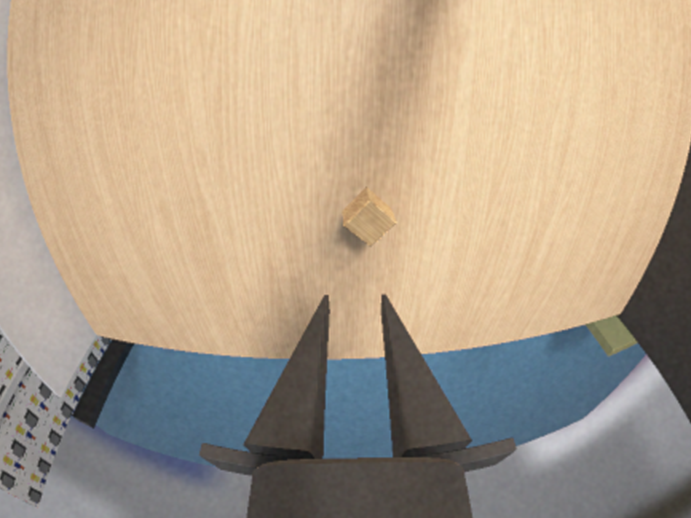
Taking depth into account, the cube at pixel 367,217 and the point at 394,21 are 0.168 meters apart.
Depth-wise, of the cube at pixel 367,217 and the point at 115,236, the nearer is the cube at pixel 367,217.
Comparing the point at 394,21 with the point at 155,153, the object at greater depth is the point at 155,153.
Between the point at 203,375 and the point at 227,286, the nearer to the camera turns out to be the point at 227,286.
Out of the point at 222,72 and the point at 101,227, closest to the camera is the point at 222,72.
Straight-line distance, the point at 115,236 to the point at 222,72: 0.236 meters.
